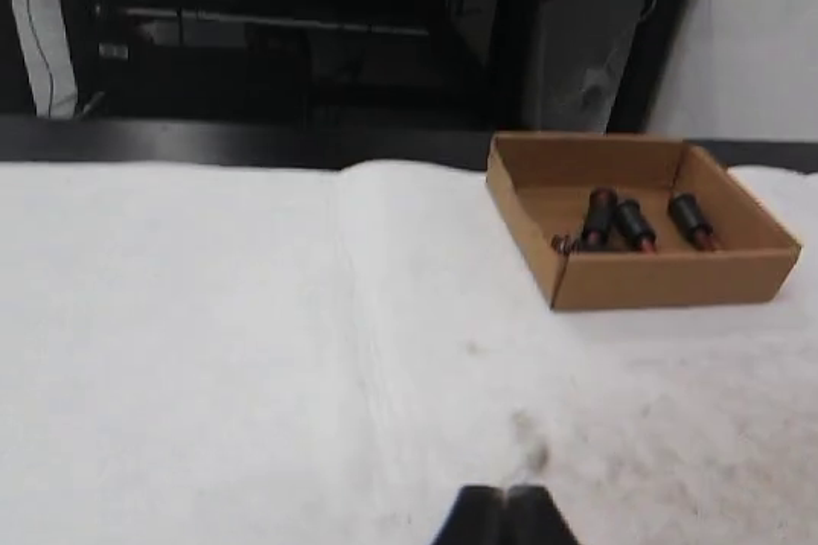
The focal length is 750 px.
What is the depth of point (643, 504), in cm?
32.9
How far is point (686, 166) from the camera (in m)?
0.558
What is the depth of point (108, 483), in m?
0.294
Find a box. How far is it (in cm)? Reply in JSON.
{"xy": [671, 279], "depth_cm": 43.5}
